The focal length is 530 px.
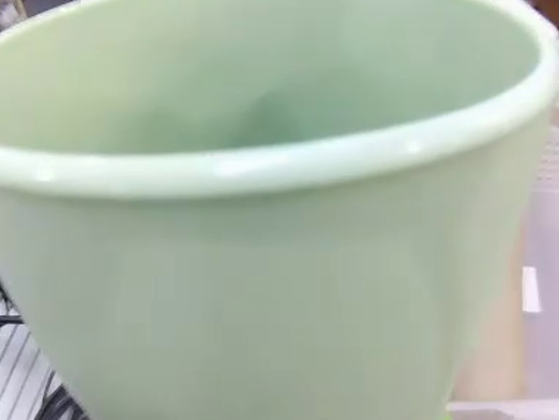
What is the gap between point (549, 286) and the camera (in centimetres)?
46.8

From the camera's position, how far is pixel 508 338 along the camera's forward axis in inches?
14.07

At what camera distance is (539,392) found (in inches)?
15.51

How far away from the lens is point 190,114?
117mm

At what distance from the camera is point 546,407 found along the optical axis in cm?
32.7

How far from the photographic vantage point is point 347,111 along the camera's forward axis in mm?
113

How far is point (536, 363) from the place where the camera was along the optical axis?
41.5cm

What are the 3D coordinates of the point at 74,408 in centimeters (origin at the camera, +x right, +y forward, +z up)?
(-25.1, 59.1, -24.2)

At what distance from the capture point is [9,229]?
5.1 centimetres

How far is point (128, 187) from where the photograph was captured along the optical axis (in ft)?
0.151
